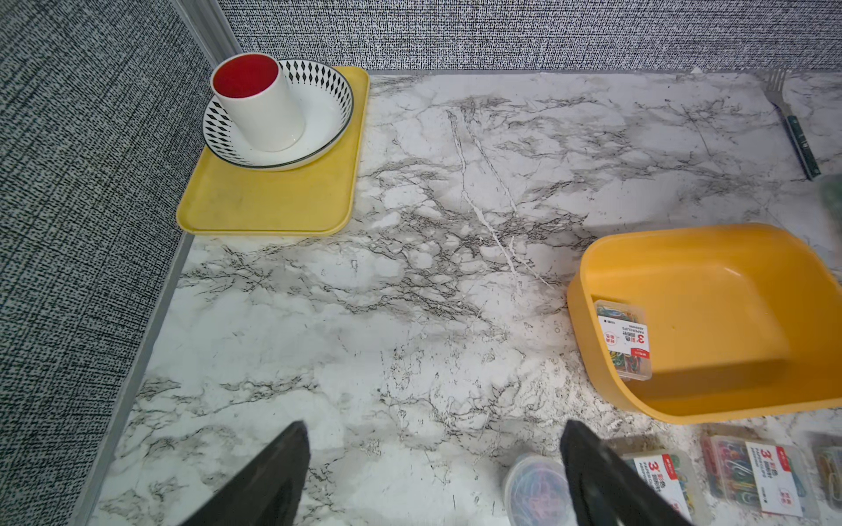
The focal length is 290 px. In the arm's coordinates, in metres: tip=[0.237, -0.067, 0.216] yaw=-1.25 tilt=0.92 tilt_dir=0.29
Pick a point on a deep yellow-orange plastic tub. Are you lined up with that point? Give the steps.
Deep yellow-orange plastic tub: at (738, 294)
Going straight down, the gripper lands at: (424, 426)
Gap right in the picture ~ 0.357 m
Gap up in the picture ~ 0.123 m
Picture right, in the arm's axes = (cos(yaw), sin(yaw)) = (cos(-1.25), sin(-1.25)) = (0.315, -0.949)
Picture up, in the arm's axes = (-sin(yaw), cos(yaw)) = (0.949, 0.315)
Move = gap right * picture right + gap up * picture up = 0.357 * (0.315, -0.949) + 0.123 * (0.949, 0.315) = (0.229, -0.300) m
Target = tip + move = (0.237, -0.067) + (0.229, -0.300) = (0.466, -0.367) m
Distance to move = sqrt(0.229**2 + (-0.300)**2) = 0.377 m
Lined up (within 0.02 m)? 0.377 >= 0.02, so no
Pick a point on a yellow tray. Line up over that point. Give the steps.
Yellow tray: at (235, 201)
Going straight down, the gripper lands at: (424, 426)
Gap right in the picture ~ -0.246 m
Gap up in the picture ~ 0.245 m
Picture right, in the arm's axes = (cos(yaw), sin(yaw)) = (cos(-1.25), sin(-1.25)) = (0.315, -0.949)
Picture up, in the arm's axes = (-sin(yaw), cos(yaw)) = (0.949, 0.315)
Move = gap right * picture right + gap up * picture up = -0.246 * (0.315, -0.949) + 0.245 * (0.949, 0.315) = (0.155, 0.311) m
Target = tip + move = (0.237, -0.067) + (0.155, 0.311) = (0.392, 0.244) m
Distance to move = sqrt(0.155**2 + 0.311**2) = 0.347 m
Lined up to begin with (within 0.02 m)? 0.347 >= 0.02, so no
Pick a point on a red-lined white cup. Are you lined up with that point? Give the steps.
Red-lined white cup: at (250, 84)
Going straight down, the gripper lands at: (424, 426)
Gap right in the picture ~ -0.220 m
Gap up in the picture ~ 0.360 m
Picture right, in the arm's axes = (cos(yaw), sin(yaw)) = (cos(-1.25), sin(-1.25)) = (0.315, -0.949)
Picture up, in the arm's axes = (-sin(yaw), cos(yaw)) = (0.949, 0.315)
Move = gap right * picture right + gap up * picture up = -0.220 * (0.315, -0.949) + 0.360 * (0.949, 0.315) = (0.272, 0.322) m
Target = tip + move = (0.237, -0.067) + (0.272, 0.322) = (0.509, 0.255) m
Distance to move = sqrt(0.272**2 + 0.322**2) = 0.422 m
Lined up (within 0.02 m)? 0.422 >= 0.02, so no
